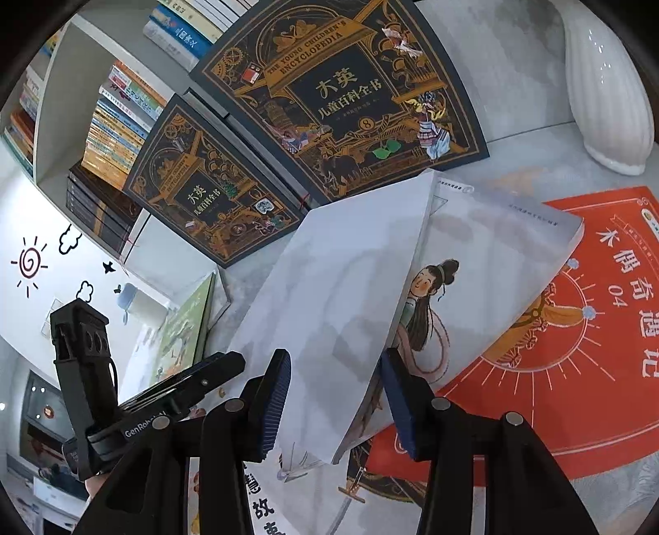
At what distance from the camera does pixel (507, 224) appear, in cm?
12.9 cm.
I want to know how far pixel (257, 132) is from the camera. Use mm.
217 mm.
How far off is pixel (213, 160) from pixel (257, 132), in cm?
6.9 cm.
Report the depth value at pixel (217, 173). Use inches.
10.3 in.
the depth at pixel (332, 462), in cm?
11.1 cm.
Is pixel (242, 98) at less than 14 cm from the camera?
Nope.
